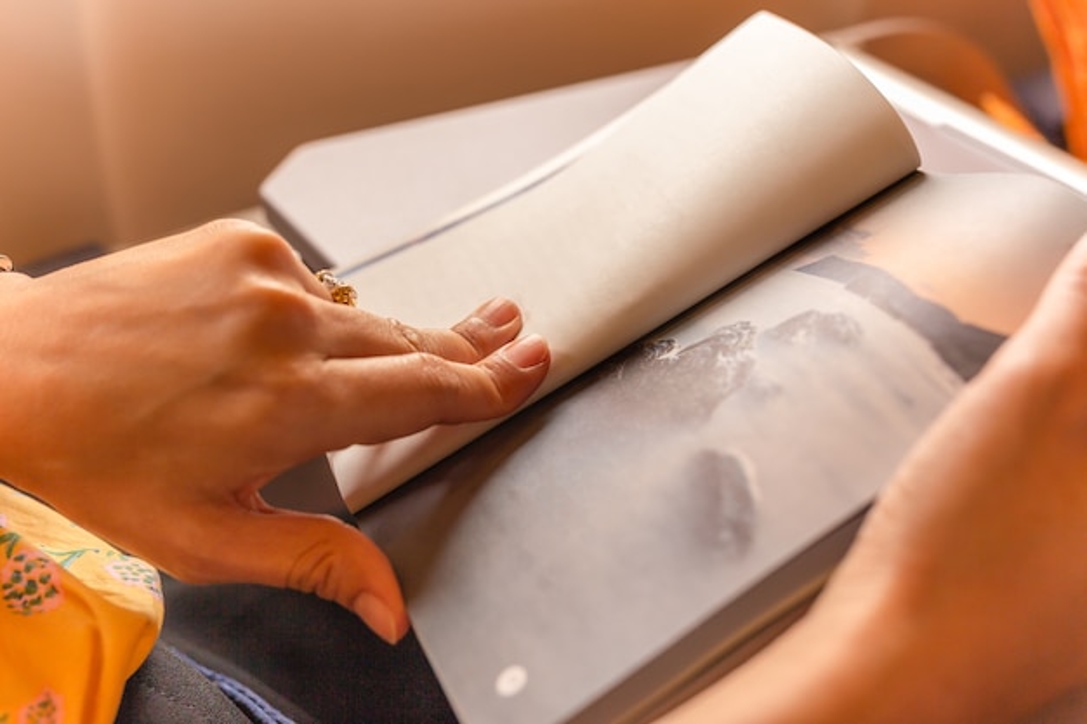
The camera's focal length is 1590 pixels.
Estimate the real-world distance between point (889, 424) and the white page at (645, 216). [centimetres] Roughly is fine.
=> 12 cm
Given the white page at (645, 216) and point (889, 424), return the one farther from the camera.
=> the white page at (645, 216)
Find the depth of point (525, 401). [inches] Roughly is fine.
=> 21 in
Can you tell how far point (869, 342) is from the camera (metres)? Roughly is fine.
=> 0.48 m
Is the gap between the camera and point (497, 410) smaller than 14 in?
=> no
